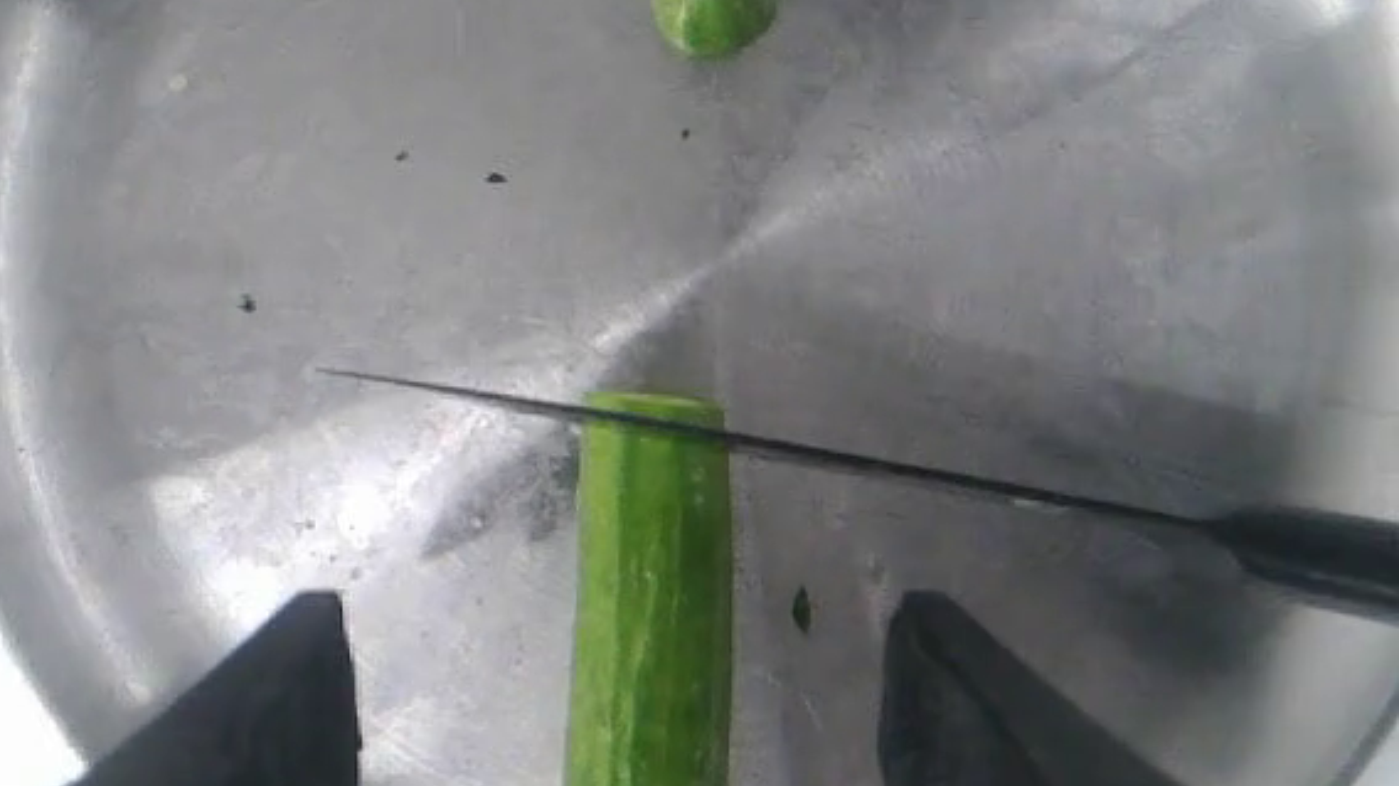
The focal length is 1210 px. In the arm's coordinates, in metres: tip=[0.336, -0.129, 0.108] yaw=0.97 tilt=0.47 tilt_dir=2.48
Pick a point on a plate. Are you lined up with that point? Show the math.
Plate: at (72, 190)
Spot straight below the gripper: (601, 603)
Offset right in the picture ≈ -0.087 m
Offset up in the picture ≈ 0.068 m
Picture right, in the arm's axes = (cos(yaw), sin(yaw)) = (cos(0.97), sin(0.97)) = (0.565, 0.825)
Picture up, in the arm's axes = (-sin(yaw), cos(yaw)) = (-0.825, 0.565)
Move = offset right × picture right + offset up × picture up = -0.087 × (0.565, 0.825) + 0.068 × (-0.825, 0.565) = (-0.105, -0.033) m
Target = tip + move = (0.336, -0.129) + (-0.105, -0.033) = (0.231, -0.162) m
Length of the move = √((-0.105)² + (-0.033)²) = 0.110 m
Lined up (within 0.02 m)? 0.110 ≥ 0.02, so no
